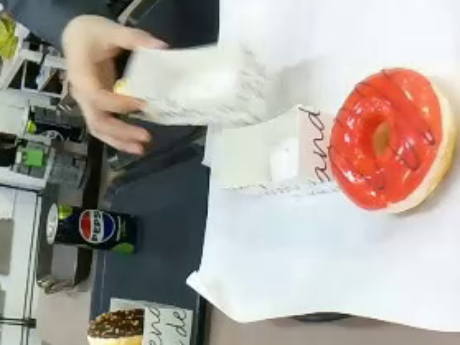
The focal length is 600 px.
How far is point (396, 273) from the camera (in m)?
0.347
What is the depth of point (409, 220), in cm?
34.3
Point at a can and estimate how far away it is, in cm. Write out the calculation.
Location: (88, 228)
Opposite edges: (46, 222), (136, 234)
Span in the image = sqrt((136 - 46)**2 + (234 - 222)**2) = 91 px
Actual span ~ 11.9 cm
Distance = focal length * actual span / span in the image = 600 * 11.9 / 91 = 78.5 cm
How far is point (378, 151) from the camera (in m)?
0.362
